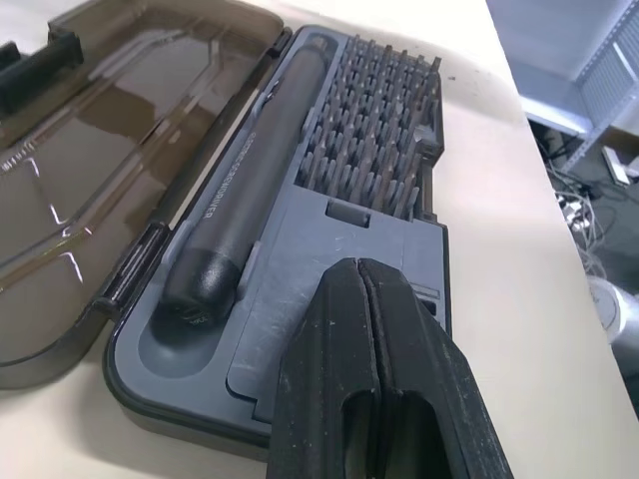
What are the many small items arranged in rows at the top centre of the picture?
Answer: Screwdriver bits
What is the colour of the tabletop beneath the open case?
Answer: The tabletop is a creamy off-white.
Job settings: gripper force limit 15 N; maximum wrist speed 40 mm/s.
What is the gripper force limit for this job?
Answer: 15 N
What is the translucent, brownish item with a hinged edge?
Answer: The lid of the case
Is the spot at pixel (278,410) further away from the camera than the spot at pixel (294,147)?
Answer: no
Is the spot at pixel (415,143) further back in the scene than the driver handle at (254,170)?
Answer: yes
